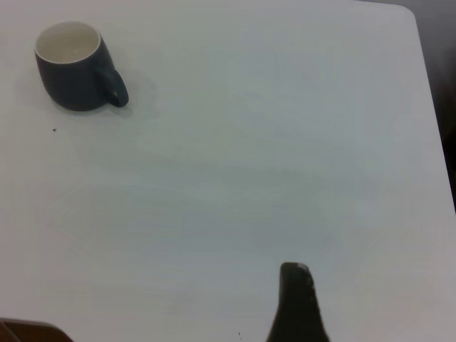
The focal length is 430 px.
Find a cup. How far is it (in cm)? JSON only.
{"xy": [80, 76], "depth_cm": 53.7}
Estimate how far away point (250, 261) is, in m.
0.494
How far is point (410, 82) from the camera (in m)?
0.646
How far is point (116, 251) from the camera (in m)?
0.496
